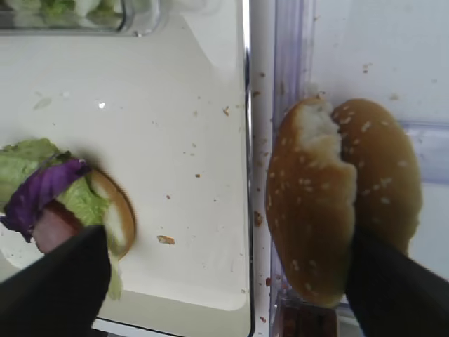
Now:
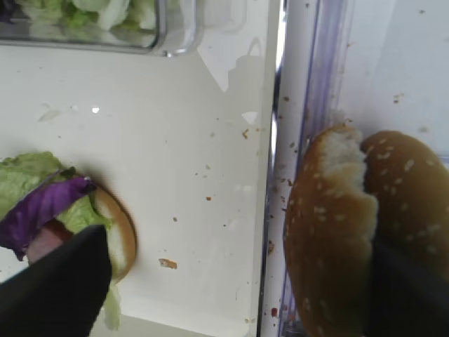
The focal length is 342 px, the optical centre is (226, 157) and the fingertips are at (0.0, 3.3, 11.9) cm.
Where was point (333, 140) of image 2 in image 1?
[306, 113]
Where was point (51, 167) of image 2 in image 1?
[48, 152]
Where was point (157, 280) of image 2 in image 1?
[156, 256]
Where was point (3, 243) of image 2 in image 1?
[11, 226]
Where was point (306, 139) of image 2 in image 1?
[284, 113]
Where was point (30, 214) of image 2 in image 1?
[31, 196]
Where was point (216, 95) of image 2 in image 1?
[194, 75]
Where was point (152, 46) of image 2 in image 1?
[120, 27]
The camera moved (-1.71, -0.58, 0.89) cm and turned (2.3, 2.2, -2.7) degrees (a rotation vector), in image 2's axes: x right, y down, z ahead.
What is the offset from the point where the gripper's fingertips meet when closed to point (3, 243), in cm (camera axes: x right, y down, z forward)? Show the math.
Same point in image 1: (11, 226)
Lens distortion: small
With the camera's turn undone = (11, 226) rotated by (-2.3, -2.2, 2.7) degrees = (-13, 231)
Shift in x = -13 - 3 = -16 px
Pixels from centre = -13 - 226 = -239 px
Depth = (focal length * move right - pixels from centre * move ahead) / shift = (342 * (-1.71) - (-239) * 0.89) / (-16) = (-584.82 - (-212.71)) / (-16) = -372.11 / (-16) = 23.3 cm
Right of the camera ≈ -15.1 cm
Down from the camera ≈ 5.7 cm
Offset = (right, down, depth) - fingertips = (-15.1, 5.7, 23.3) - (0.0, 3.3, 11.9) = (-15.1, 2.4, 11.4) cm
If I closed now, would that point be between the fingertips? no
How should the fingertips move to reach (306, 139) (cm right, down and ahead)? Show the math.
Same point in image 1: (284, 113)
Lens distortion: small
With the camera's turn undone = (284, 113) rotated by (-2.3, -2.2, 2.7) degrees = (272, 130)
Shift in x = 272 - 306 = -34 px
Pixels from centre = 272 - 226 = 46 px
Depth = (focal length * move right - pixels from centre * move ahead) / shift = (342 * (-1.71) - 46 * 0.89) / (-34) = (-584.82 - 40.94) / (-34) = -625.76 / (-34) = 18.4 cm
Right of the camera = (x - centre x) * depth / focal length = (306 - 226) * 18.4 / 342 = 4.3 cm
Down from the camera = (y - centre y) * depth / focal length = (139 - 157) * 18.4 / 342 = -1.0 cm
Offset = (right, down, depth) - fingertips = (4.3, -1.0, 18.4) - (0.0, 3.3, 11.9) = (4.3, -4.3, 6.5) cm
If I closed now, would that point be between the fingertips? no
